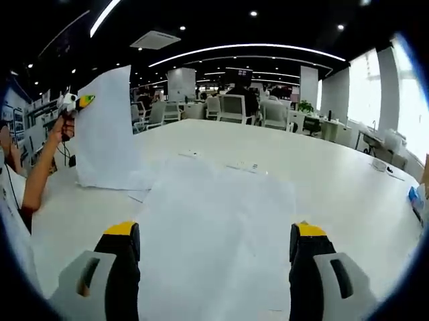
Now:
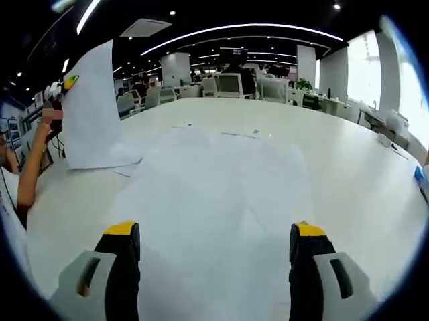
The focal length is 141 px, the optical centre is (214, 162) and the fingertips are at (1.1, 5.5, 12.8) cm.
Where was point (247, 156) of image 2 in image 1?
[246, 191]
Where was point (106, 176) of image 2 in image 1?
[117, 198]
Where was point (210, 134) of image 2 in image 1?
[214, 167]
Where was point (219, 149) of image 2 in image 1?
[222, 182]
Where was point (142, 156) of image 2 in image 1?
[152, 182]
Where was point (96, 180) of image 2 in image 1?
[106, 198]
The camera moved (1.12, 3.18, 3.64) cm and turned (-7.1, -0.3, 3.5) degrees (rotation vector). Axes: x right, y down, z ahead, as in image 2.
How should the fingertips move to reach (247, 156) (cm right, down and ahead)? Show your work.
Same point in image 1: (246, 191)
Lens distortion: too large to triangulate
Estimated depth ~ 25.0 cm
Right of the camera = (x - centre x) * depth / focal length = (247 - 214) * 25.0 / 141 = 5.9 cm
Down from the camera = (y - centre y) * depth / focal length = (156 - 162) * 25.0 / 141 = -1.1 cm
Offset = (right, down, depth) - fingertips = (5.9, -1.1, 25.0) - (1.1, 5.5, 12.8) = (4.8, -6.6, 12.2) cm
Between the fingers? no
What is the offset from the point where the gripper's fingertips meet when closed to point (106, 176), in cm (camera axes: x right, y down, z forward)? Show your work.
Same point in image 1: (117, 198)
Lens distortion: too large to triangulate
Estimated depth ~ 21.8 cm
Right of the camera ~ -21.5 cm
Down from the camera ~ 2.9 cm
Offset = (right, down, depth) - fingertips = (-21.5, 2.9, 21.8) - (1.1, 5.5, 12.8) = (-22.6, -2.6, 9.0) cm
Between the fingers? no
